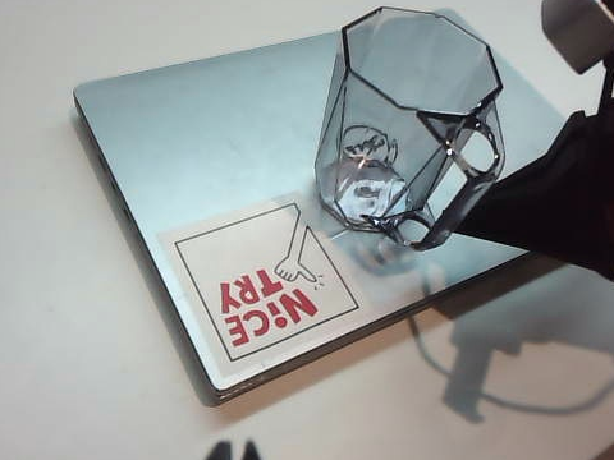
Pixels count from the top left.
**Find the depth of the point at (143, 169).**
Around 344mm.

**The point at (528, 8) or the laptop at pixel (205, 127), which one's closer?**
The laptop at pixel (205, 127).

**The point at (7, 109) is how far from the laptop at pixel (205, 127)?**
Around 132mm.

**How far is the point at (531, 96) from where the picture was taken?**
Around 454mm.

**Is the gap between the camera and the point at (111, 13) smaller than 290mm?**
Nope.

